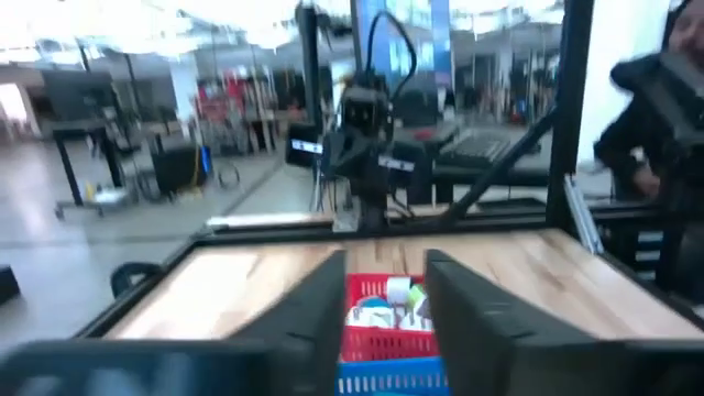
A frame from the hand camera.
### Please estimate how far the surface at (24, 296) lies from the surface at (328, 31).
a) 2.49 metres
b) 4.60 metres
a)

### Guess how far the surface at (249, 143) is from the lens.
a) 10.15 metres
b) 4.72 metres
b)

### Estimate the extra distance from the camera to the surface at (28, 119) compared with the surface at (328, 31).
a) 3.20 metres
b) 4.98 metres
a)

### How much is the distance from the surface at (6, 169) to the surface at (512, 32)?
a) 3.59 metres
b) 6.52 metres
b)

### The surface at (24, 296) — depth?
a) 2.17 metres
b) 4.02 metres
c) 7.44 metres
a)

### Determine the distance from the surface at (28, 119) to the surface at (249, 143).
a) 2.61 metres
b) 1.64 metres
a)

